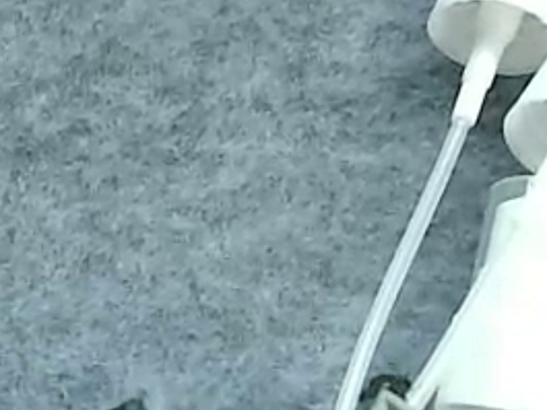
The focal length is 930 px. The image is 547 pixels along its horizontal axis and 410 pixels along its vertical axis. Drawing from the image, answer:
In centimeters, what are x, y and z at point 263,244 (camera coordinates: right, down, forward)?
(-0.2, 0.8, 17.9)

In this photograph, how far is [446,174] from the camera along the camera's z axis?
6.44 inches

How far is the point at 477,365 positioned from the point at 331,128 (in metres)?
0.057

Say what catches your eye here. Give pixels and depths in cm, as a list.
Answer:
- dip tubes (401, 272): 15.8 cm

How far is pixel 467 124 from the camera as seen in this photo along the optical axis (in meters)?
0.168

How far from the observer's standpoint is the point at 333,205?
180mm

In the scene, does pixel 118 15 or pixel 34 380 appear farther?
pixel 118 15

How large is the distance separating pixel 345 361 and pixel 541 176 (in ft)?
0.152

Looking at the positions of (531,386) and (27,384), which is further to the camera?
(27,384)

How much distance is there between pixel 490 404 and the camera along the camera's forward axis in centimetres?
14.8

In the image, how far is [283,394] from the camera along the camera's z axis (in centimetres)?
17.0

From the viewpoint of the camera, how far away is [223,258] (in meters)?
0.179

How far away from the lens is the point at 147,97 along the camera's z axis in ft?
0.625

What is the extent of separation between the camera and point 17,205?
187 millimetres

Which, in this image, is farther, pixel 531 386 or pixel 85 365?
pixel 85 365

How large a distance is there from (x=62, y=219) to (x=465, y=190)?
0.078 m

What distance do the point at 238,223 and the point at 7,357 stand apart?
0.053 m

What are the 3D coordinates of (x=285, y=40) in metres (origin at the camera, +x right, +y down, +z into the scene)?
(0.002, -0.033, 0.191)
